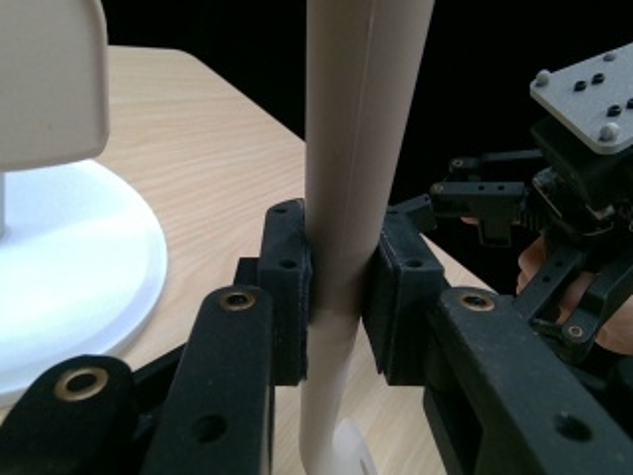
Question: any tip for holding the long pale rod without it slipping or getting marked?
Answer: Firm, even grip; don't over-squeeze

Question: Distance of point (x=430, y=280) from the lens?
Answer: The distance from the camera to point (x=430, y=280) is 83 mm.

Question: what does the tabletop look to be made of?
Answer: Light wood or wood-look laminate

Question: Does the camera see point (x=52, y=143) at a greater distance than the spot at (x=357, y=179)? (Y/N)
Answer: Y

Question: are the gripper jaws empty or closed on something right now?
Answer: They're closed on a pale rod.

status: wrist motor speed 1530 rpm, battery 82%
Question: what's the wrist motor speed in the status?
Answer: The wrist motor speed is 1530 rpm.

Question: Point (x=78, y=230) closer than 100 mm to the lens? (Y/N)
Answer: N

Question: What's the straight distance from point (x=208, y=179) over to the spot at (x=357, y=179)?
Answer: As the crow flies, point (x=208, y=179) to the spot at (x=357, y=179) is 345 mm.

